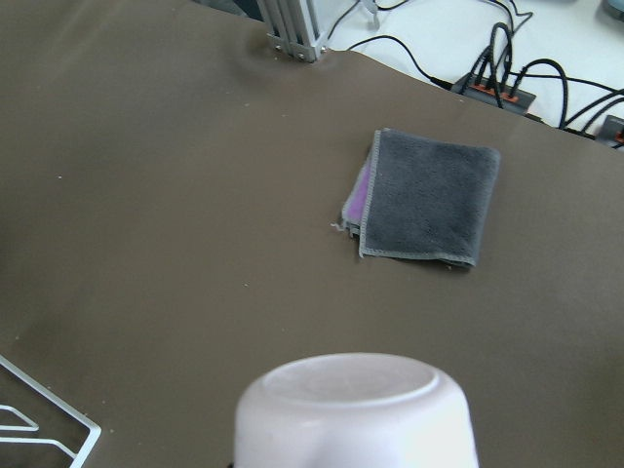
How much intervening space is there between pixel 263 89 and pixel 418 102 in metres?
0.181

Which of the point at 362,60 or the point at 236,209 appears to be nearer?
the point at 236,209

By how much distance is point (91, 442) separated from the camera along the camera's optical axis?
1.314ft

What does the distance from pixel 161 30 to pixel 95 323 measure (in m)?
0.396

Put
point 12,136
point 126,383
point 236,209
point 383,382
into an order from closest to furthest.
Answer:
point 383,382
point 126,383
point 236,209
point 12,136

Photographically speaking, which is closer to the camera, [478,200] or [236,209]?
[478,200]

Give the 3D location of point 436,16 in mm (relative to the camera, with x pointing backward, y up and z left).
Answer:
(-657, 316, -180)

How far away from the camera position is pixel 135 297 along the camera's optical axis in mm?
454

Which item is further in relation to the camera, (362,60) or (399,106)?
(362,60)

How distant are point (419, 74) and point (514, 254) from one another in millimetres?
324

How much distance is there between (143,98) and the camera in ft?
1.852

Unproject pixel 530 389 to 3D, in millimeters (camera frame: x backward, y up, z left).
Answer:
(-358, -125, -173)

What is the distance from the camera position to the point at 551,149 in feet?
1.424

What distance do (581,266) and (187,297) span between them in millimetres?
360

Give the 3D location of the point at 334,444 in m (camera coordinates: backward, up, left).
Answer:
(-0.083, -0.039, -0.004)

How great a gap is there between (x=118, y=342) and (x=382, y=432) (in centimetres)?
41.3

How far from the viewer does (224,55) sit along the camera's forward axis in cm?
56.7

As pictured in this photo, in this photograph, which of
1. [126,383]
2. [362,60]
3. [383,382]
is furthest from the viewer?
[362,60]

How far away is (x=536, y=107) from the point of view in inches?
21.64

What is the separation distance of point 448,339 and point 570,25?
1.572 ft

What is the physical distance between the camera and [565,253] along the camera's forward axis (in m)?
0.394

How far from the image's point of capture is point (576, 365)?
1.176ft

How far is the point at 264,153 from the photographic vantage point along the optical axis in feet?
1.627
